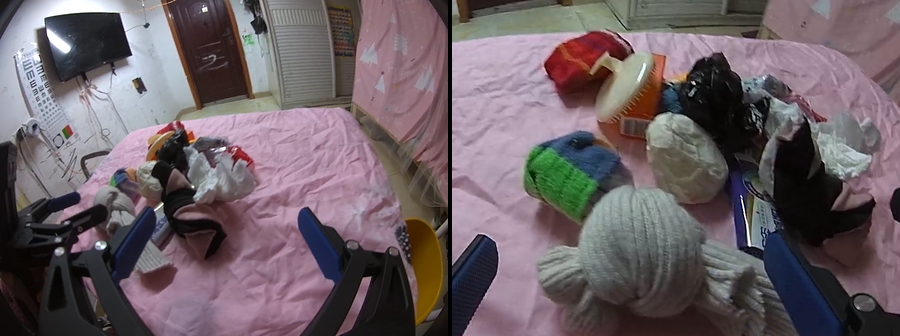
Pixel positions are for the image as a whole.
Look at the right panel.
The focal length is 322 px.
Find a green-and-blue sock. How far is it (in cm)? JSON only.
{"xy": [569, 174], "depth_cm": 16.1}
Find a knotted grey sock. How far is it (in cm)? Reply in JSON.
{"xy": [641, 271], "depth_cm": 11.3}
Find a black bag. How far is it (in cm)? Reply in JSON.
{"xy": [712, 99], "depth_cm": 19.7}
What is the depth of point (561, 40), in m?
0.332
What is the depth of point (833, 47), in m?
1.268
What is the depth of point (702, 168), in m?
0.176
